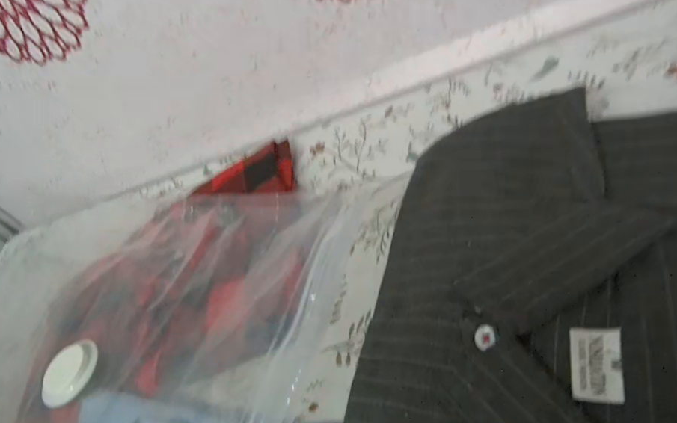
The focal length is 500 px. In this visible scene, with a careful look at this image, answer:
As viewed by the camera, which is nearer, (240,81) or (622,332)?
(622,332)

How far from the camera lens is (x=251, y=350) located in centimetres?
38.7

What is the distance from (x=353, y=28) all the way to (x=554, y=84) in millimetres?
203

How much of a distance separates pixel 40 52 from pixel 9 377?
0.348 m

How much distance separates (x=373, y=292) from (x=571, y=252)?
13.6 centimetres

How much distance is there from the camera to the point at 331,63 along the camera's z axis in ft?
1.745

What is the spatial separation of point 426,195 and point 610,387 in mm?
168

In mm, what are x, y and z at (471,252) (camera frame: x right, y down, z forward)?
(82, 23, 312)

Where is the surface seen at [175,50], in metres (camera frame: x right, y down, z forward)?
(-0.180, -0.167, 0.550)

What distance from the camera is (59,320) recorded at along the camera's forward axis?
0.573m

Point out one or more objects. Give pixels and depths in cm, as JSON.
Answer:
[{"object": "dark shirt", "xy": [591, 307], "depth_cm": 25.9}]

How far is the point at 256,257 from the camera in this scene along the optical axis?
452 mm

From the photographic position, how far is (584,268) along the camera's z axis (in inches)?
10.57

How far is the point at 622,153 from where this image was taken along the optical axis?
1.003ft

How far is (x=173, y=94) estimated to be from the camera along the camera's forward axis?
0.595 m

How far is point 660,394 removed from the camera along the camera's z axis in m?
0.223

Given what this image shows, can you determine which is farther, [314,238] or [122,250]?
[122,250]

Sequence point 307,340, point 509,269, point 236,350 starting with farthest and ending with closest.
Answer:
1. point 236,350
2. point 307,340
3. point 509,269
